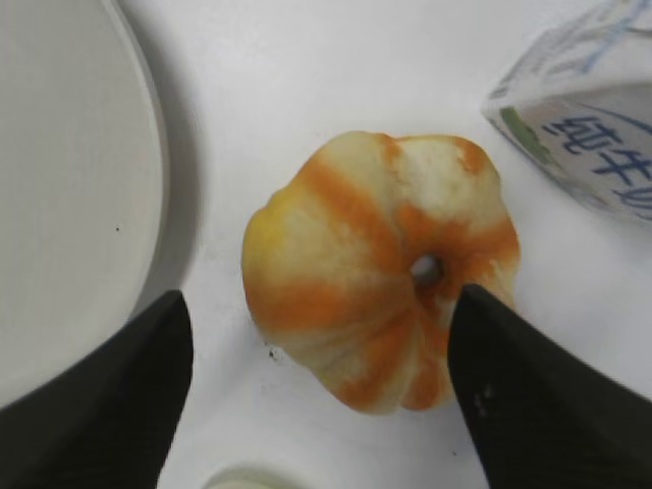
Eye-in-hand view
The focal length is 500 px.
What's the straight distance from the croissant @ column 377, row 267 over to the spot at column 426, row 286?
approx 1.4 inches
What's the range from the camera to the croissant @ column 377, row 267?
It's about 5.8 inches away.
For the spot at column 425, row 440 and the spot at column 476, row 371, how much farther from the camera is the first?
4.0 inches.
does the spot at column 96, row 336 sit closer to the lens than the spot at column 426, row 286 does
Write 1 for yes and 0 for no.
0
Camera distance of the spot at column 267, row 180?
Approximately 7.7 inches.
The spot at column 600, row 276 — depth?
Approximately 7.6 inches.
